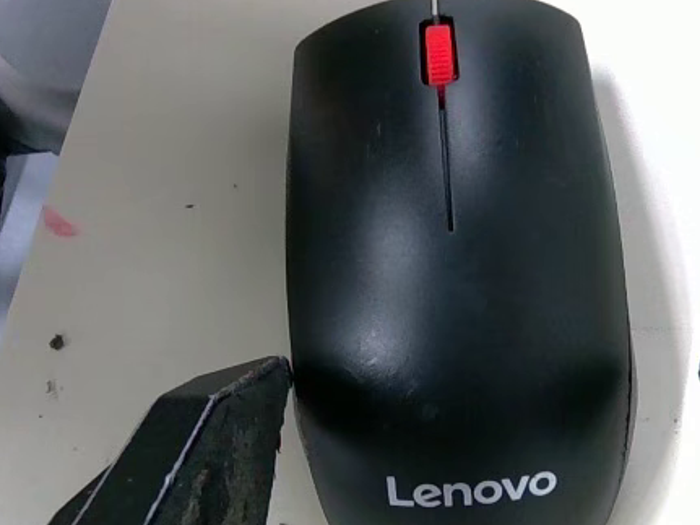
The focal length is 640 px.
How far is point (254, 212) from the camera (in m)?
0.135
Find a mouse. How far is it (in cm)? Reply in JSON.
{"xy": [458, 319], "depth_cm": 9.9}
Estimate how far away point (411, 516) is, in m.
0.100
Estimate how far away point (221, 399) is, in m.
0.076
